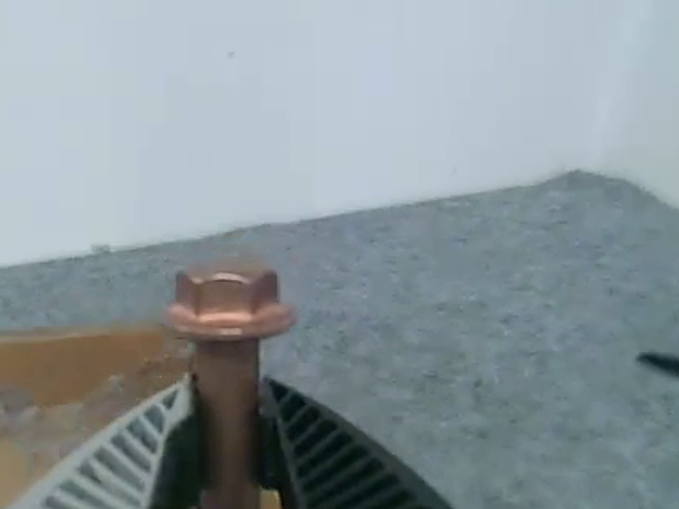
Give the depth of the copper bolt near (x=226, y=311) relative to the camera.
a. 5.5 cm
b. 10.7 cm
b
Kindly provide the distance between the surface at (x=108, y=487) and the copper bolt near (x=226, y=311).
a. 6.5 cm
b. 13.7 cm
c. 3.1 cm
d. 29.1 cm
c
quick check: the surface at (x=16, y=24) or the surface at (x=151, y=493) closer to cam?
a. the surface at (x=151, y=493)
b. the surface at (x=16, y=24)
a
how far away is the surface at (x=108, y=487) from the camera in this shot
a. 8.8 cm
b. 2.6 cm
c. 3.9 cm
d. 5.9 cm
a
